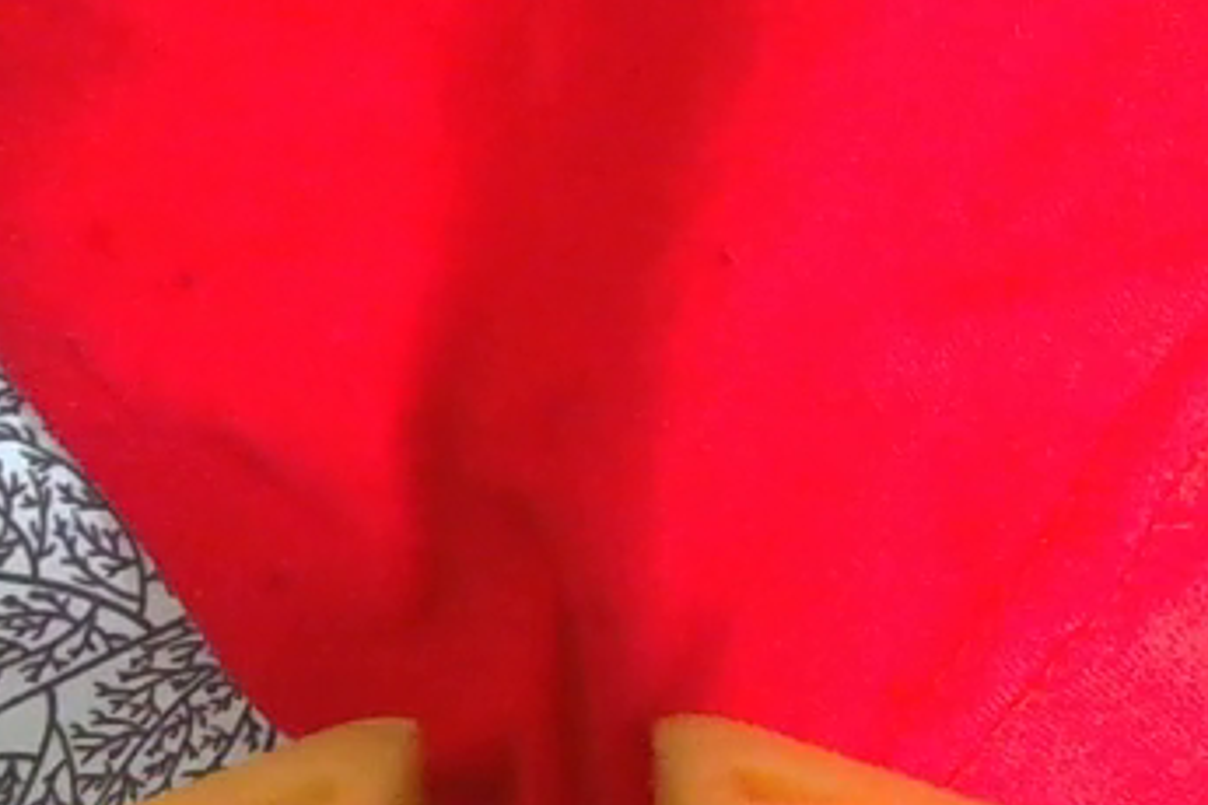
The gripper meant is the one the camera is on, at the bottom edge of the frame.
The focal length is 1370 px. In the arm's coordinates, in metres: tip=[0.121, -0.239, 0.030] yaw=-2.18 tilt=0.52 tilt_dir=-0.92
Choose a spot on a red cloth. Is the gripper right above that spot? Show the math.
Red cloth: pixel (747, 75)
Going straight down, the gripper lands at: (516, 737)
Gap right in the image ≈ 0.018 m
Gap up in the image ≈ 0.051 m
Image right, in the arm's axes = (cos(yaw), sin(yaw)) = (cos(-2.18), sin(-2.18)) = (-0.572, -0.820)
Image up, in the arm's axes = (-sin(yaw), cos(yaw)) = (0.820, -0.572)
Move = gap right × image right + gap up × image up = 0.018 × (-0.572, -0.820) + 0.051 × (0.820, -0.572) = (0.032, -0.044) m
Goal = tip + move = (0.121, -0.239) + (0.032, -0.044) = (0.153, -0.283) m
Length of the move = √(0.032² + (-0.044)²) = 0.054 m
Lined up (within 0.02 m)? 0.054 ≥ 0.02, so no
